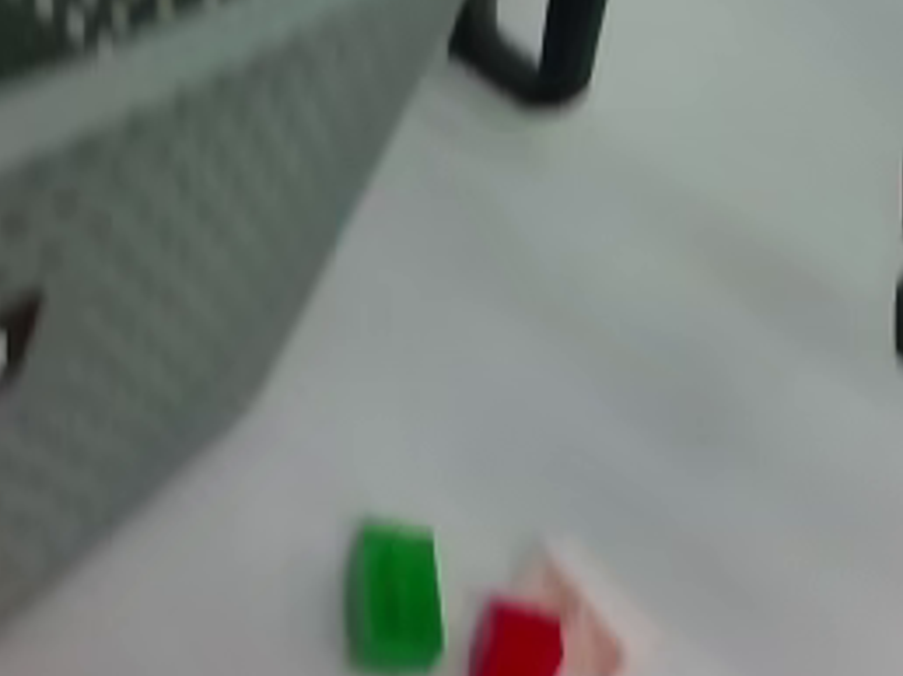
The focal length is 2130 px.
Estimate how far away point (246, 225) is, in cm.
36.9
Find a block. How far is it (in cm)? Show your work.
Position in the image: (393, 604)
Edges: (348, 598), (439, 598)
Apparent size = 439 - 348 = 91 px
Real size ≈ 1.8 cm
Distance = focal length * real size / apparent size = 2130 * 1.8 / 91 = 42.1 cm
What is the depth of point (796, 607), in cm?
49.4
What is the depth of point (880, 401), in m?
0.574
